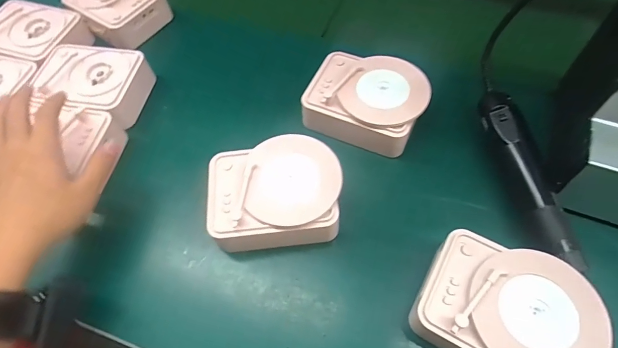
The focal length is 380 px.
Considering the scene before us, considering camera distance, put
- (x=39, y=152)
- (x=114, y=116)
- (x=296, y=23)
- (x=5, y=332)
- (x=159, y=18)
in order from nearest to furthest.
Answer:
1. (x=5, y=332)
2. (x=39, y=152)
3. (x=114, y=116)
4. (x=159, y=18)
5. (x=296, y=23)

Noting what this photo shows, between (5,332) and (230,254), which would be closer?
(5,332)

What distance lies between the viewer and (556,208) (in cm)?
35.2

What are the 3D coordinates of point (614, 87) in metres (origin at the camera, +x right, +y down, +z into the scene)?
(0.264, -0.074, 0.324)

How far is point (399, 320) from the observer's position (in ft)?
1.13

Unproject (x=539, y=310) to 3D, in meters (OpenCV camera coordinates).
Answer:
(0.184, 0.109, 0.301)

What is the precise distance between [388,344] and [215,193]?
21.5cm

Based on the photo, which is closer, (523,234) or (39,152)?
(39,152)

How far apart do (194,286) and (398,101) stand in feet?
0.95

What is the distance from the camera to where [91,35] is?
0.54 metres

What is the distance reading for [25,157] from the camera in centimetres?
33.3

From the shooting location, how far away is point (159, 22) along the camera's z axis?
54.8 cm

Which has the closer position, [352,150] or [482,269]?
[482,269]

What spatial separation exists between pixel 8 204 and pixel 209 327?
0.653ft

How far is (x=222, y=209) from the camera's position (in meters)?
0.37

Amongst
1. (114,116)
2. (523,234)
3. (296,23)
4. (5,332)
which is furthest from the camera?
(296,23)

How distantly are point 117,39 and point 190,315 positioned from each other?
0.38 meters

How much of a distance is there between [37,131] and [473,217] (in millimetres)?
443

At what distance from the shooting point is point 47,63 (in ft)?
1.52

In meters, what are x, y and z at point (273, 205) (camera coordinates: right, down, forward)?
(-0.035, 0.030, 0.362)

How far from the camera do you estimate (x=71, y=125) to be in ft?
1.36

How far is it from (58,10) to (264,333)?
0.50 meters

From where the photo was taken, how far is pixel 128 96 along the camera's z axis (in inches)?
18.09
